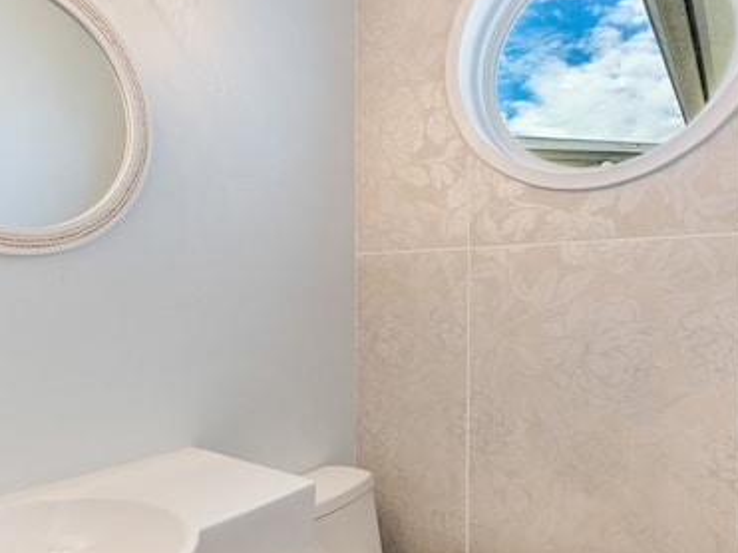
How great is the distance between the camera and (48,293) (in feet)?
3.07

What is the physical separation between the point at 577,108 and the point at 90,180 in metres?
1.25

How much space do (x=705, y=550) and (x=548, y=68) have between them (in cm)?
126

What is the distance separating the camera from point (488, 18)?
1628mm

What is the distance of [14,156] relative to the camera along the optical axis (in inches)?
35.8

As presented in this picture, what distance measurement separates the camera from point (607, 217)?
4.44ft

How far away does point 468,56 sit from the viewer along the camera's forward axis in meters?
1.61

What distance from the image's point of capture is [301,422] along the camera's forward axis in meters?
1.46

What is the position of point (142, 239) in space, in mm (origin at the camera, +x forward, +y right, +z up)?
(1093, -459, 73)

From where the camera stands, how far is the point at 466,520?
1.50 metres

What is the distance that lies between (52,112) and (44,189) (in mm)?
143

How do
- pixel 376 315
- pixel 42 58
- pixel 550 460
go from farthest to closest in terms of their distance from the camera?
pixel 376 315 → pixel 550 460 → pixel 42 58

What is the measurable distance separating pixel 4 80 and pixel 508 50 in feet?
4.30

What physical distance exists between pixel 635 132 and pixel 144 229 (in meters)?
1.24

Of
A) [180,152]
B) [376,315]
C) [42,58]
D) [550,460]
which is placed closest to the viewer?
[42,58]

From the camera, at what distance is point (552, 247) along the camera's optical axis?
141 centimetres

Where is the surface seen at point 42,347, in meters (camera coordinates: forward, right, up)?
(0.92, -0.57, -0.12)

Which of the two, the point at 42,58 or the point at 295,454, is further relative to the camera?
the point at 295,454

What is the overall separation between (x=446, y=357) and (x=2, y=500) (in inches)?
42.0

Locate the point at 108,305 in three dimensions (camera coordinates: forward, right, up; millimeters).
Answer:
(1028, -500, -56)

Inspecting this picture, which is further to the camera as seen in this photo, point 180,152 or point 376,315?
point 376,315

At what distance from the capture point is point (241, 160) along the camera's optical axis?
1.32 m

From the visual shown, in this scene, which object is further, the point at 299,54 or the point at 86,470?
the point at 299,54
